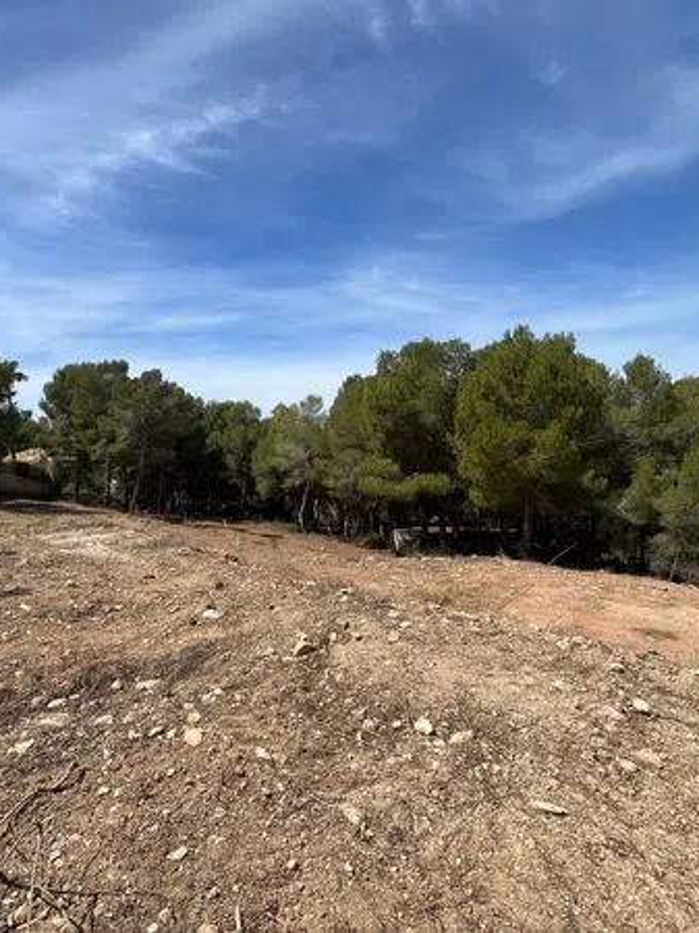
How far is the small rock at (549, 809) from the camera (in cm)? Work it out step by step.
Edge pixels: (528, 803), (569, 814)
Real size ≈ 22.1 cm
Size in the image = √((569 − 528)² + (814 − 803)²) = 42 px
Focal length ≈ 650 px
Depth = focal length × real size / size in the image = 650 × 22.1 / 42 = 342.0 cm
